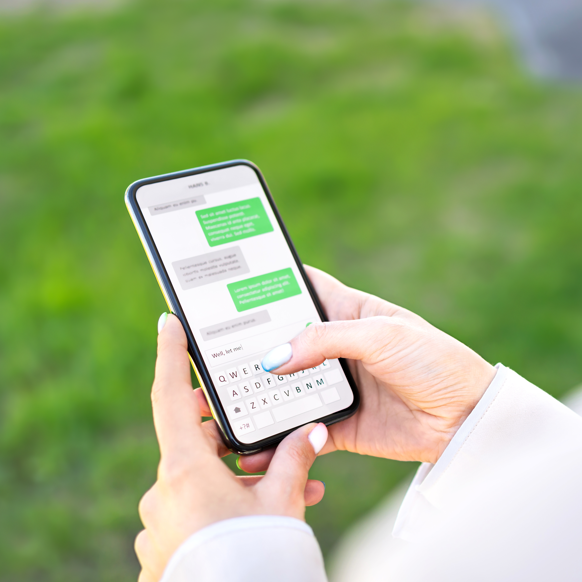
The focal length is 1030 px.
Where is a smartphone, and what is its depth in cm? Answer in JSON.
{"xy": [237, 299], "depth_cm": 50.2}
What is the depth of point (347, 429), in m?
0.523
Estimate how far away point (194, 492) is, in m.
0.389
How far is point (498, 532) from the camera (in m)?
0.298
